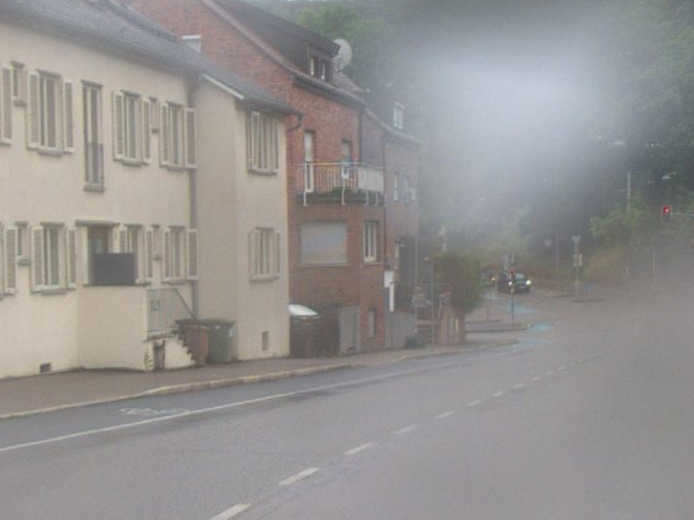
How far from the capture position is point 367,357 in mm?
43464

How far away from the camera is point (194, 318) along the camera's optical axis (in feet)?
120

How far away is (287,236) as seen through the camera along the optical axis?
44881 mm

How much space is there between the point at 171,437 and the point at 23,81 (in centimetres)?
1502

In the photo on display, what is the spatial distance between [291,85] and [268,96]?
28.3 feet

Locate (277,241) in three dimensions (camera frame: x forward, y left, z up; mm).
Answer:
(43672, 1879, 462)

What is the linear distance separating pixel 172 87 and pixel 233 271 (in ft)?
15.1

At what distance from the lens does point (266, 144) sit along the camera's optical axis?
1709 inches

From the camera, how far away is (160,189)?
3842cm

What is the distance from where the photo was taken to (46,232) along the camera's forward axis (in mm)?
31887

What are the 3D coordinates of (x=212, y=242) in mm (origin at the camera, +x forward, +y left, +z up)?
(40632, 3383, 402)

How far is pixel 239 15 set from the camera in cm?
5462

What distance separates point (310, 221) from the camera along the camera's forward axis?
5152cm

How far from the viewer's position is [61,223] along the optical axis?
32771mm

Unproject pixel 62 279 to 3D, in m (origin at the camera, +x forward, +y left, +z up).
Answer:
(32.82, 5.76, -0.37)
